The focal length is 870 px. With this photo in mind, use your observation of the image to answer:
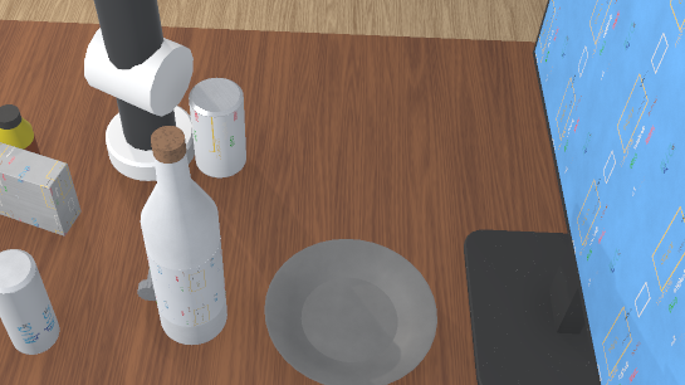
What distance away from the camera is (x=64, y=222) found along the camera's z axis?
103.2cm

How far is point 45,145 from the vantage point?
113.2cm

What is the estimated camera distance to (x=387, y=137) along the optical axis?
1172mm

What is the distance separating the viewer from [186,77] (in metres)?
1.039

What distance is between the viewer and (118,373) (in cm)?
93.8

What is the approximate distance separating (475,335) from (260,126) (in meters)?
0.401

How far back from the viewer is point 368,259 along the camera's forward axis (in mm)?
1032

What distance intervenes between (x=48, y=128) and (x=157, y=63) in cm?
26.8

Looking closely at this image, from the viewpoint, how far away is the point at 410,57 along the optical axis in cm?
127.2

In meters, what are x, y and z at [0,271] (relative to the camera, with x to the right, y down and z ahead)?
(-0.342, 0.079, 0.853)

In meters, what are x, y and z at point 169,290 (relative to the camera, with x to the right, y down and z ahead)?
(-0.176, 0.099, 0.880)

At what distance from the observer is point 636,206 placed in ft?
2.420

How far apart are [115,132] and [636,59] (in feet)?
2.123

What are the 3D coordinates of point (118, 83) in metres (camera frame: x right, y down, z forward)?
(-0.259, -0.126, 0.990)

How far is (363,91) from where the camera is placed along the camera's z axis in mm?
1224
